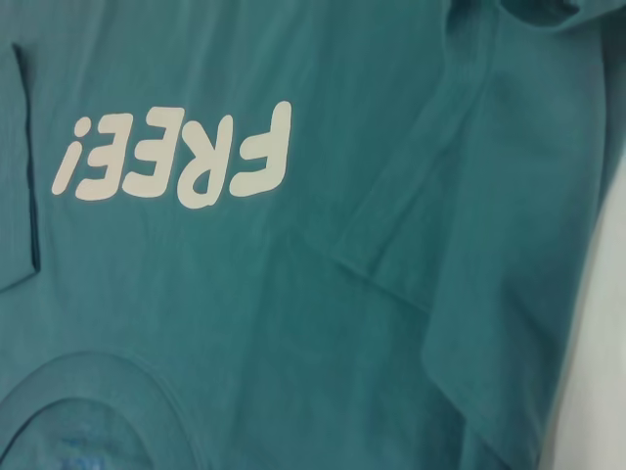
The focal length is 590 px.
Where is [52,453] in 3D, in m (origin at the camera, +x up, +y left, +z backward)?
(-0.113, 0.140, -0.313)

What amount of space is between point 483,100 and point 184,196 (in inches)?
6.41

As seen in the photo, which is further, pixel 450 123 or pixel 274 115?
pixel 274 115

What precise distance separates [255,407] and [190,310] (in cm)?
6.3

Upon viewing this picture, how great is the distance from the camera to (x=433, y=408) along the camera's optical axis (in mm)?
221

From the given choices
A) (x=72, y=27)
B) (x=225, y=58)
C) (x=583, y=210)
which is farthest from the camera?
(x=72, y=27)

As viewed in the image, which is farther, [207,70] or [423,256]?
[207,70]

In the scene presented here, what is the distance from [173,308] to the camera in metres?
0.300

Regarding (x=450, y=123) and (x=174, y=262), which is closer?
(x=450, y=123)

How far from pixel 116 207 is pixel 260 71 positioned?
114 mm

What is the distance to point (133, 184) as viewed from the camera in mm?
341

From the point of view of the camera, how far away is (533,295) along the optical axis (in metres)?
0.205

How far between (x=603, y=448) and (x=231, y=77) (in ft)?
0.810

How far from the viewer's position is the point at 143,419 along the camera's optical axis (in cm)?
29.0

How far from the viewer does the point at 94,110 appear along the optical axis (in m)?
0.379

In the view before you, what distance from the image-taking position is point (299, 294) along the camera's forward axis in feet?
0.867

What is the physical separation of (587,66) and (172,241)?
21.0cm

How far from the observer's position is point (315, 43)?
0.982 ft

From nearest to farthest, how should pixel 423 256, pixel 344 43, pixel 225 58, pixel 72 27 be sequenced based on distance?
pixel 423 256 < pixel 344 43 < pixel 225 58 < pixel 72 27

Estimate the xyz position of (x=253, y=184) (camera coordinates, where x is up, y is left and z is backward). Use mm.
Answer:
(27, 32, -295)

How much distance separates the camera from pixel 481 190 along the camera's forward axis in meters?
0.229

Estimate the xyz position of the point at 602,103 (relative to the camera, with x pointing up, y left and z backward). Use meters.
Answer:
(0.047, -0.099, -0.208)

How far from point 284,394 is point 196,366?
0.052 m
